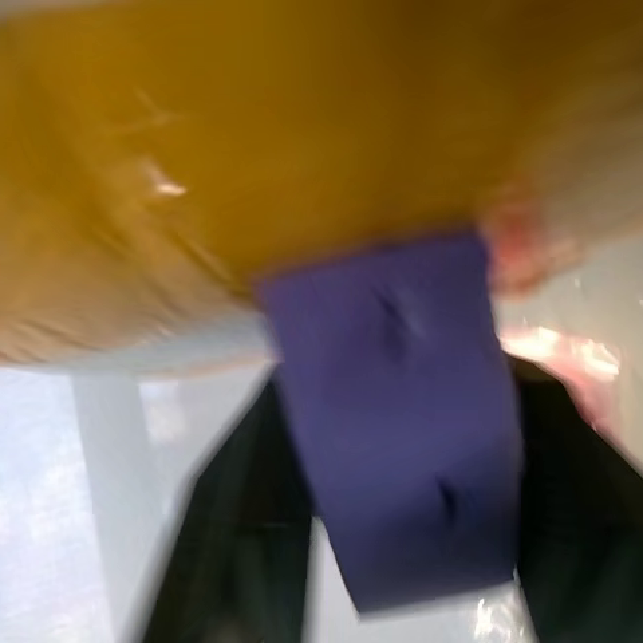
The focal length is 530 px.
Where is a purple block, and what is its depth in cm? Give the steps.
Pixel: (395, 385)
Endpoints: (297, 448), (514, 401)
Size in pixels = √((514 − 297)² + (448 − 401)²) = 222 px
Actual size ≈ 2.7 cm
Depth = focal length × actual size / size in pixels = 530 × 2.7 / 222 = 6.4 cm
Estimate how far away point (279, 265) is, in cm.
6.7
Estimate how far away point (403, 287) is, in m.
0.062
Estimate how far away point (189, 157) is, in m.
0.068
